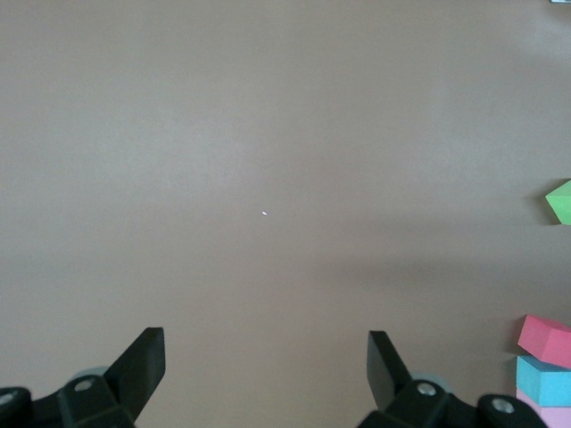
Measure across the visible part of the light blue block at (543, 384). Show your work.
True span ~ 6.9 cm
Edge pixels: (543, 363), (543, 406)
Span in pixels = 406 - 363 = 43 px
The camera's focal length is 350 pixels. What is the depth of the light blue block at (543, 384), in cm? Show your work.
Distance from the camera = focal length * true span / span in pixels = 350 * 6.9 / 43 = 56.2 cm
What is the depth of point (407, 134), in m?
0.598
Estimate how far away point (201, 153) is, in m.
0.603
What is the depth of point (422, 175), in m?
0.604
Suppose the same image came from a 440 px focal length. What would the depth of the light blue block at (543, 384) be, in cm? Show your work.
Distance from the camera = focal length * true span / span in pixels = 440 * 6.9 / 43 = 70.6 cm
